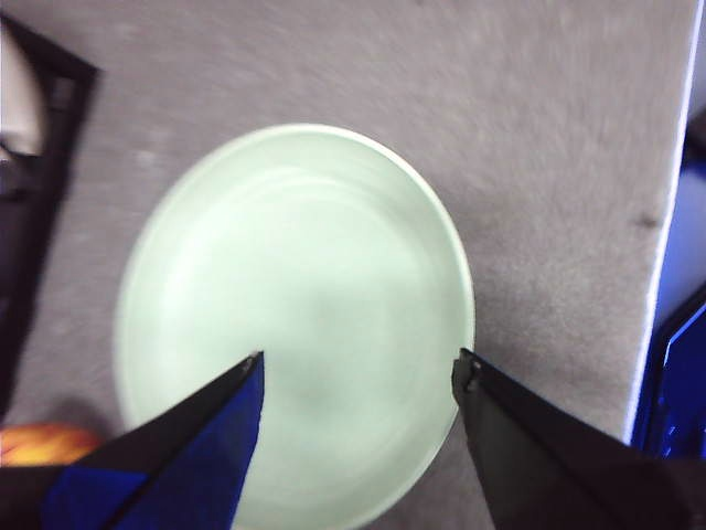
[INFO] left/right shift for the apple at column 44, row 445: 0.17 m to the left
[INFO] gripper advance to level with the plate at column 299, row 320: 0.12 m
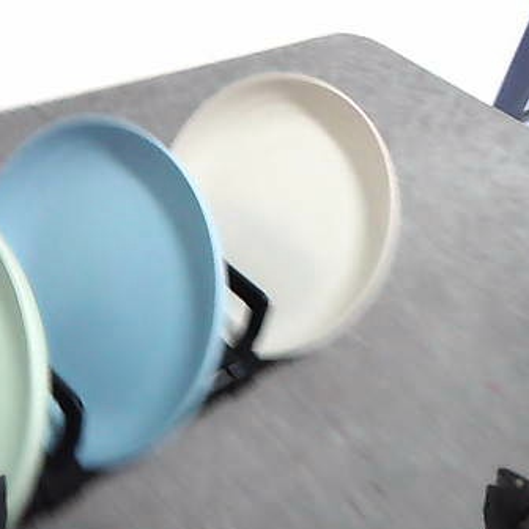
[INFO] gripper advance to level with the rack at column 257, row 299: 0.37 m
